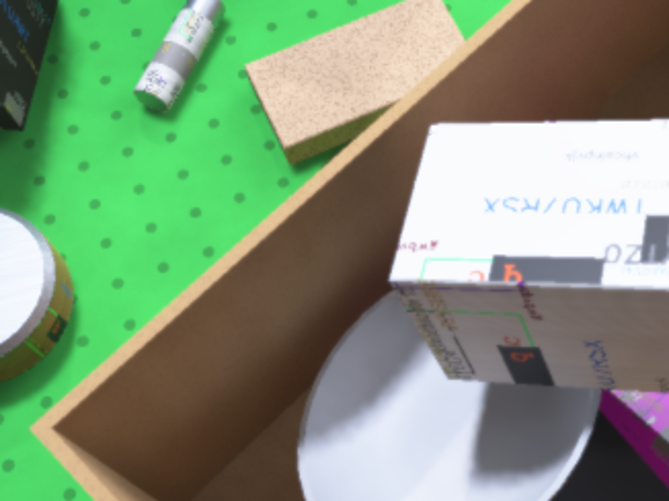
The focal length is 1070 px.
Need to know the nearer one: point (x=594, y=458) or the battery located at (x=179, y=50). Point (x=594, y=458) is nearer the lens.
If you measured from the camera, would point (x=583, y=220) or the bowl located at (x=429, y=446) be closer? Point (x=583, y=220) is nearer the lens.
Taking depth into account, what's the distance between the battery located at (x=179, y=50) and the bowl located at (x=429, y=446)? It comes to 10.9 inches.
Which one's further back, point (x=637, y=198) or point (x=304, y=290)? The farther one is point (x=304, y=290).
Compute the norm of the vector from point (x=583, y=220) to point (x=304, y=290). I get 5.7 inches.
